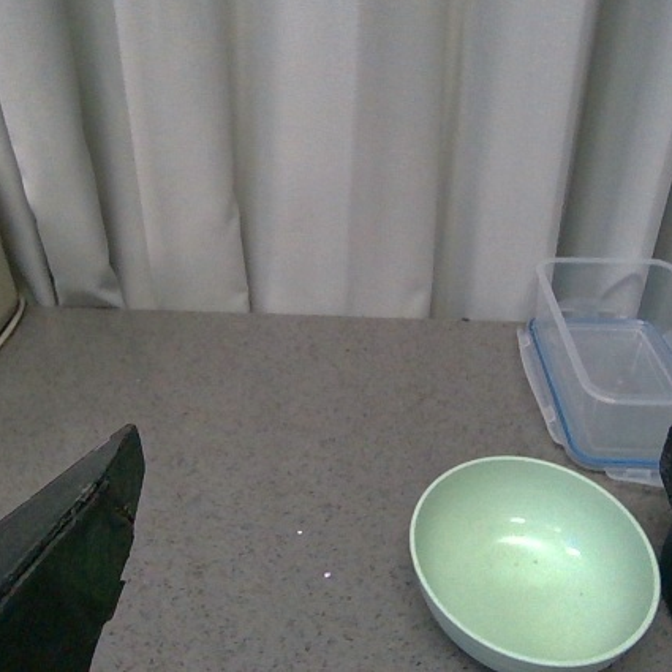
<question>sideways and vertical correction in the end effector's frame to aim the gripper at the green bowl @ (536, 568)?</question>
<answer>It's 11.8 centimeters to the right and 27.9 centimeters down.</answer>
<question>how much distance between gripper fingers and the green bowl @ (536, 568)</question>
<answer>35.5 centimeters, roughly.</answer>
